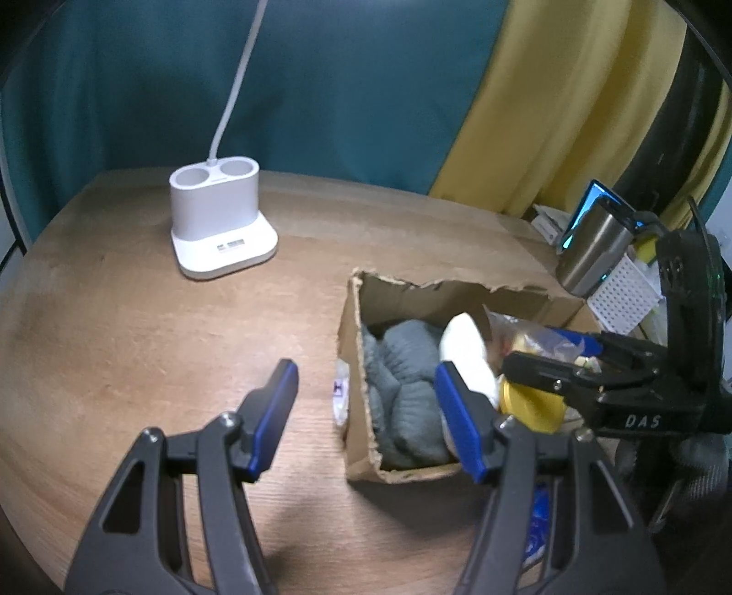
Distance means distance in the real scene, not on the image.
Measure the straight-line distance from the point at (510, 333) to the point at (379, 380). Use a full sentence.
A straight line from the point at (510, 333) to the point at (379, 380) would be 10.2cm long.

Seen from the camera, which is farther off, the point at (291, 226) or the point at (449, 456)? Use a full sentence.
Checking the point at (291, 226) against the point at (449, 456), the farther from the camera turns out to be the point at (291, 226).

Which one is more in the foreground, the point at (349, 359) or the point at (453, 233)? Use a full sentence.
Measured from the camera, the closer of the point at (349, 359) and the point at (453, 233) is the point at (349, 359).

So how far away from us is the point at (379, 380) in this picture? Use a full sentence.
Along the camera's viewing axis, the point at (379, 380) is 16.5cm out.

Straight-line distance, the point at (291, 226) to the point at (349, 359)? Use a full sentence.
The point at (349, 359) lies at a distance from the point at (291, 226) of about 20.6cm.

